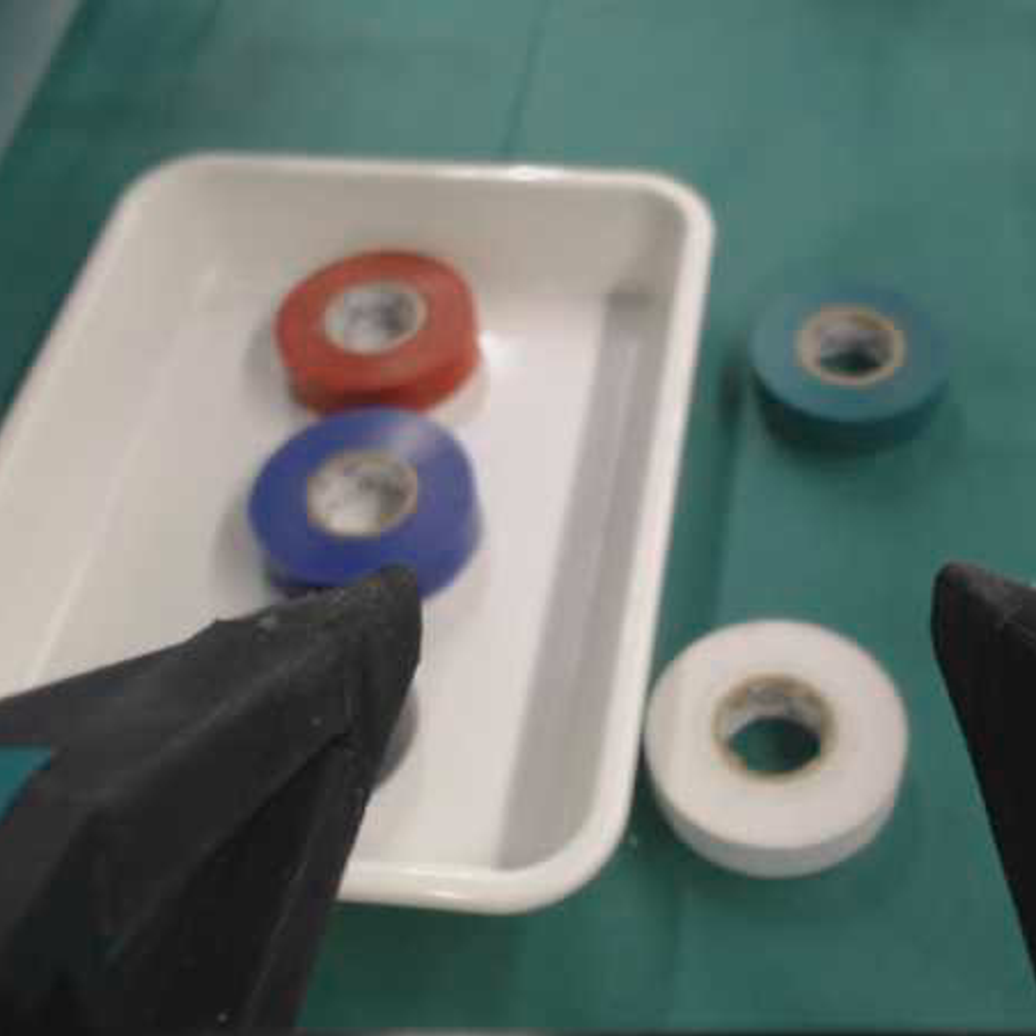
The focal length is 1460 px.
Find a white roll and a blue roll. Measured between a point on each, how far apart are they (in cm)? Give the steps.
White roll: pixel (762, 823), depth ≈ 40.4 cm
Blue roll: pixel (365, 491), depth ≈ 50.1 cm
Difference across the image ≈ 16.0 cm
Depth difference = 50.1 - 40.4 = 9.7 cm
Total distance = √(difference across the image² + depth difference²) = √(16.0² + 9.7²) = 18.7 cm
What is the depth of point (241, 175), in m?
0.55
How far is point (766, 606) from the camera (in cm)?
47.4
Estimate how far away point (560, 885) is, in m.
0.37
